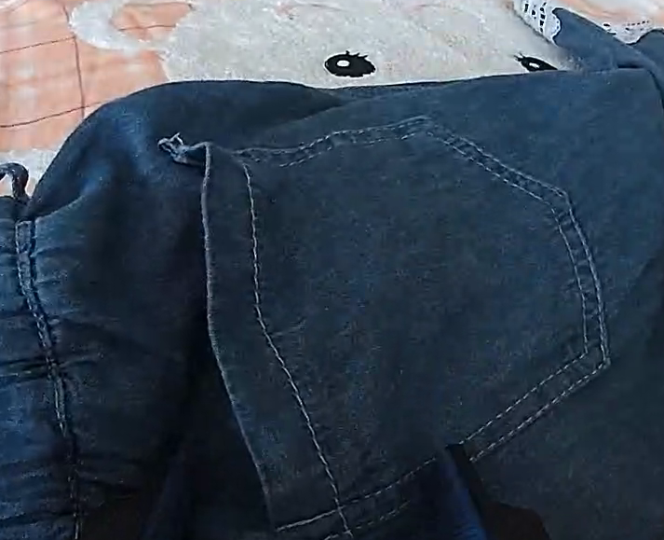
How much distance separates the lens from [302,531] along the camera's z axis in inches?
3.99

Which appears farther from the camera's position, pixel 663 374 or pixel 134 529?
pixel 663 374

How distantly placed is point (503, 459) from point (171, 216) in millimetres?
93

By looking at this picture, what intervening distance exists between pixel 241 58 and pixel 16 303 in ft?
0.75

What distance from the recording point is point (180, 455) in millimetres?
107

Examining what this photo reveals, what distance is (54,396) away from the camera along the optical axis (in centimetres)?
10.1

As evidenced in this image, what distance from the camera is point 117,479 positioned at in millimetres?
101

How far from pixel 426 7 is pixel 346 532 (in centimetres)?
37.5

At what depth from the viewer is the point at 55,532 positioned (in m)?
0.09

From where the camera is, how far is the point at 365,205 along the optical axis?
0.14 meters

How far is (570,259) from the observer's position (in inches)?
5.48

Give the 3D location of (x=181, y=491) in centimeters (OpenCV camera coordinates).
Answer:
(-2.9, 4.2, 10.0)

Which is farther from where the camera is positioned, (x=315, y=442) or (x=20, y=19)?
(x=20, y=19)

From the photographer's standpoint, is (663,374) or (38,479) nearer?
(38,479)

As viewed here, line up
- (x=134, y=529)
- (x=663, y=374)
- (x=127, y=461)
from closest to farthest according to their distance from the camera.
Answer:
1. (x=134, y=529)
2. (x=127, y=461)
3. (x=663, y=374)

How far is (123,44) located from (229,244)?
0.25 m

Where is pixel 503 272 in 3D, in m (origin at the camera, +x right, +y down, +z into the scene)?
(0.042, 0.000, 0.135)

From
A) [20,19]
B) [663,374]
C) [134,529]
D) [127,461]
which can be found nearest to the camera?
[134,529]

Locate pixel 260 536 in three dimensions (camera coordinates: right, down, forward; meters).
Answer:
(-0.013, 0.050, 0.099)

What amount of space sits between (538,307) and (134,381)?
0.307 ft

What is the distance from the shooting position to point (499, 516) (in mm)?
87

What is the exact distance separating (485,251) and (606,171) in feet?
0.18

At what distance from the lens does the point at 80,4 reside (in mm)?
356
